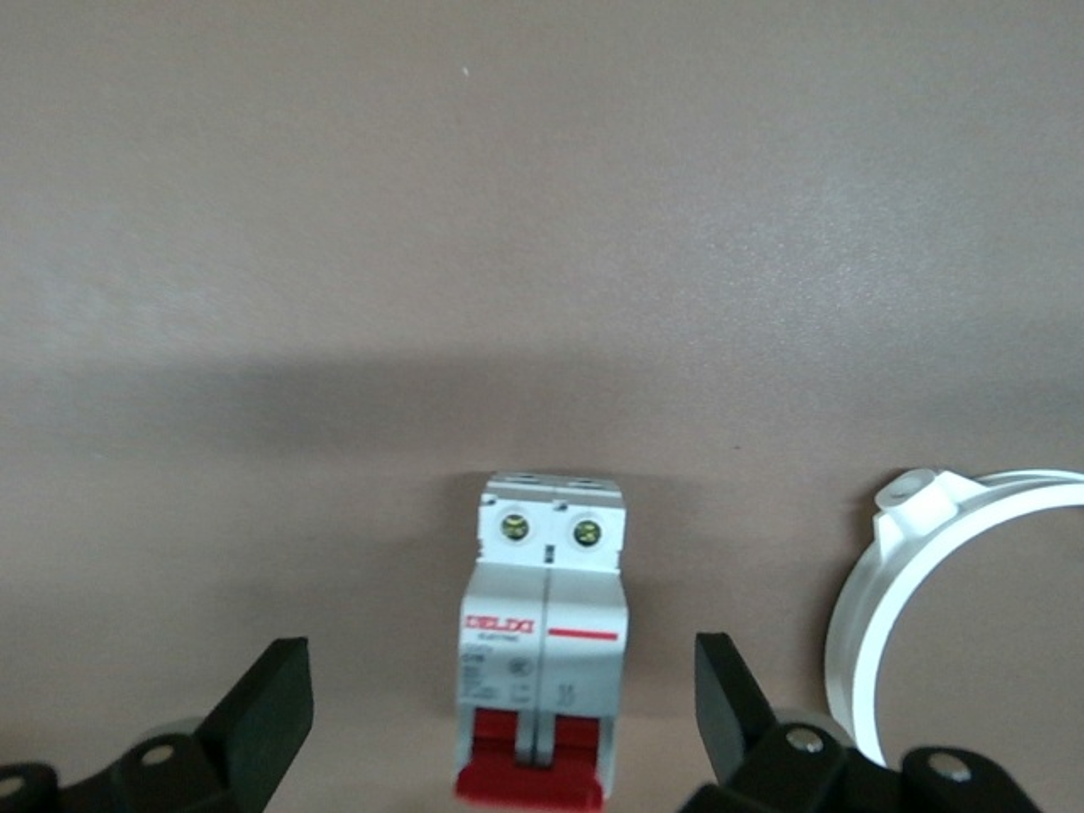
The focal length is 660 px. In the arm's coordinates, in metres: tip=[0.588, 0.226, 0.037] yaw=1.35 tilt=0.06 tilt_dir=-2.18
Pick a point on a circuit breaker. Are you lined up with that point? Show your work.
Circuit breaker: at (544, 619)
Where the gripper would land: (502, 647)
Gap right in the image ≈ 0.012 m
Gap up in the image ≈ 0.015 m
Image right, in the arm's axes = (cos(yaw), sin(yaw)) = (cos(1.35), sin(1.35)) = (0.219, 0.976)
Image up, in the arm's axes = (-sin(yaw), cos(yaw)) = (-0.976, 0.219)
Move = gap right × image right + gap up × image up = 0.012 × (0.219, 0.976) + 0.015 × (-0.976, 0.219) = (-0.012, 0.015) m
Target = tip + move = (0.588, 0.226) + (-0.012, 0.015) = (0.576, 0.241) m
Length of the move = √((-0.012)² + 0.015²) = 0.019 m
Lined up (within 0.02 m)? 0.019 < 0.02, so yes
